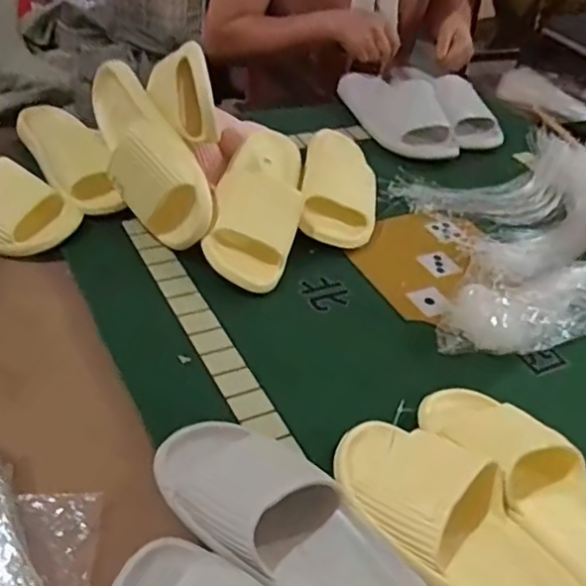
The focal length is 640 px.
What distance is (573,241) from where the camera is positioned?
89.2cm

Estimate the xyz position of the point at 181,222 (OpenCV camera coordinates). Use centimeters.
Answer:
(-12.8, -7.9, 73.8)

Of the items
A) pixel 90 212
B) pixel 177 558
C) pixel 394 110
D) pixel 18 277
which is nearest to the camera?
pixel 177 558

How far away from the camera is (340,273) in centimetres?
77.9

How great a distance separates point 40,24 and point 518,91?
6.136 ft

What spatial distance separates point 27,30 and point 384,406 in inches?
89.01

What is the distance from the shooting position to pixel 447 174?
41.00 inches

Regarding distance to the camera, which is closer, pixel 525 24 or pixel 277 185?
pixel 277 185

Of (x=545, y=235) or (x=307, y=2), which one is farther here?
(x=307, y=2)

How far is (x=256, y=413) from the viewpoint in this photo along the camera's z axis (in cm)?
59.5

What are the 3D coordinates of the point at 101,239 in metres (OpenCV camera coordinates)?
(-0.227, -0.062, 0.755)

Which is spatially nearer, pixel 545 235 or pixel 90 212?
pixel 90 212

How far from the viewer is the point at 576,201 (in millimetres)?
987

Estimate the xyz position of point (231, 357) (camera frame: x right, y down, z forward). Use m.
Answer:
(-0.062, 0.066, 0.642)

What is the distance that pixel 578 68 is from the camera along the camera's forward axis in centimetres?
131.0

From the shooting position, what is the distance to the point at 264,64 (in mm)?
1288

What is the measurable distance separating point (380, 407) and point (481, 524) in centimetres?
15.9

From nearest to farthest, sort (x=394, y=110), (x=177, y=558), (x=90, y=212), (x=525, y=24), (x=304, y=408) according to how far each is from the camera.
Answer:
(x=177, y=558) → (x=304, y=408) → (x=90, y=212) → (x=394, y=110) → (x=525, y=24)

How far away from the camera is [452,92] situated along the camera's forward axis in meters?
1.08

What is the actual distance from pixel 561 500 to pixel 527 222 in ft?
1.58

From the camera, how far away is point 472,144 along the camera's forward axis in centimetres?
106.6

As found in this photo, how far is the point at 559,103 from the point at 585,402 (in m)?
0.75

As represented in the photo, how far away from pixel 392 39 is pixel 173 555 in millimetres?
967
